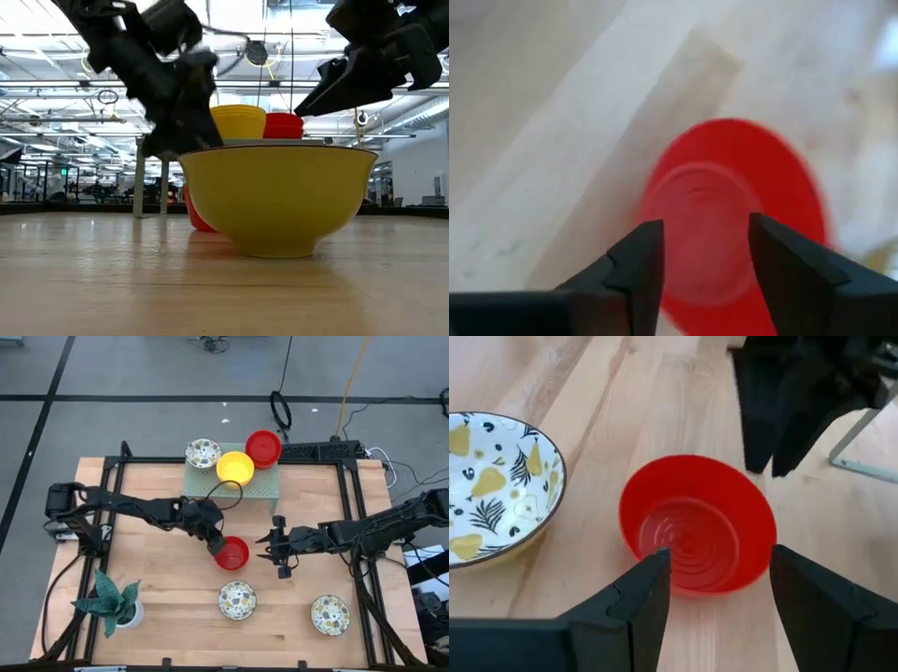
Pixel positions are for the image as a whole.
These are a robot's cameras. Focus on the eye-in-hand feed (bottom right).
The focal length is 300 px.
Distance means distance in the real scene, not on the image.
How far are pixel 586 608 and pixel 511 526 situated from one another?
0.187 m

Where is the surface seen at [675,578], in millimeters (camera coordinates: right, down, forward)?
(2, 58, 235)

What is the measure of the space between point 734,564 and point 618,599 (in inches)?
7.59

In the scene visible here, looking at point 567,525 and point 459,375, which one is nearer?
point 567,525

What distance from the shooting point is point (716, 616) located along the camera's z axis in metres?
0.226

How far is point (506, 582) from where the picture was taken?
212 mm

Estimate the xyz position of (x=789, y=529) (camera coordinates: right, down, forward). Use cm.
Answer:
(11.3, 2.4, 28.9)

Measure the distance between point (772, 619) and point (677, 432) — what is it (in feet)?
0.691

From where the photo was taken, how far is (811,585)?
0.073 metres

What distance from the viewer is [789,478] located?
33.0cm

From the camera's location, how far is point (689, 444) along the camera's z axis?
327mm

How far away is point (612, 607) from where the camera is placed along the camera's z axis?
63mm

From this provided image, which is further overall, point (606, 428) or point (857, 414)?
point (857, 414)

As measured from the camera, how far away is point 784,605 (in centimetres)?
9.0

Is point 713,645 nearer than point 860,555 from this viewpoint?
Yes

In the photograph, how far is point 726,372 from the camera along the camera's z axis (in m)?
0.429

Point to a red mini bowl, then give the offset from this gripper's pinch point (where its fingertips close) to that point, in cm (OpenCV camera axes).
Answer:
(697,534), offset (0.5, 0.7, 14.9)

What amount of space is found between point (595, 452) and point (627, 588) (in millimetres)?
241
